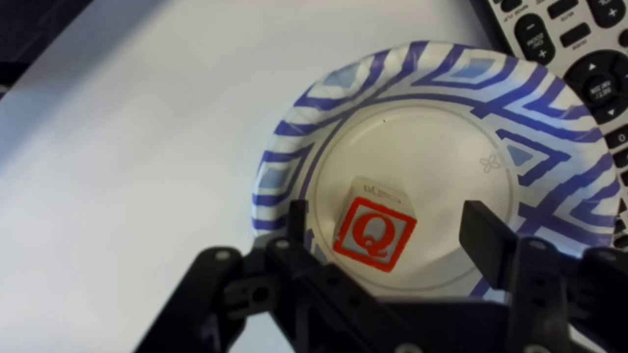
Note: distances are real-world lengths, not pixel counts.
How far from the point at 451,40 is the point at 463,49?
3.4 centimetres

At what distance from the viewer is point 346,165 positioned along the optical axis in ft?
0.594

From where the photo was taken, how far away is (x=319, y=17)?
16.3 centimetres

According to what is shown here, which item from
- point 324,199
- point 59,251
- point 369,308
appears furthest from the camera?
point 59,251

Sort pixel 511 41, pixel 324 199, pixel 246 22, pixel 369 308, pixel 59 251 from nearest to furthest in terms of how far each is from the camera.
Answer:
1. pixel 369 308
2. pixel 511 41
3. pixel 246 22
4. pixel 324 199
5. pixel 59 251

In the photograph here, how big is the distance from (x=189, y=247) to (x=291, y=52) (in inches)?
4.68

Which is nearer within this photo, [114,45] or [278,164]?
[278,164]

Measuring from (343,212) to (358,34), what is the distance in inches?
3.22

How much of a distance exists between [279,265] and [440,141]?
107 mm

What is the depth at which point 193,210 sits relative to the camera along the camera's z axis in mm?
195

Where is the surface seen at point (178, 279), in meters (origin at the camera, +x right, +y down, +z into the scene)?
(-0.079, 0.058, 0.208)

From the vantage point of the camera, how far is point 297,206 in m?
0.149

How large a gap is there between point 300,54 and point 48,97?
130 millimetres

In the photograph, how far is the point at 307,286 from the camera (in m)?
0.093

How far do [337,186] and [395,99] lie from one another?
0.168 feet

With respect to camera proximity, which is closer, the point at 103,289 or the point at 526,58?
the point at 526,58

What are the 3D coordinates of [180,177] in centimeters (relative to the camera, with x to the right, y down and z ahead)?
(-7.2, 0.0, 19.0)

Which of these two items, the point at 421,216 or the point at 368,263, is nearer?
the point at 368,263

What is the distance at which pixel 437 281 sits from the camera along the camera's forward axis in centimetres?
19.4

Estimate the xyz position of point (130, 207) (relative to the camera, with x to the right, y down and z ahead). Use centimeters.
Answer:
(-10.2, 1.6, 19.7)

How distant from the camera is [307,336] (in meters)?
0.103

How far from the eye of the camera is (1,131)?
0.620 feet

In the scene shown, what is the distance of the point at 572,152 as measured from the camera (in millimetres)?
143
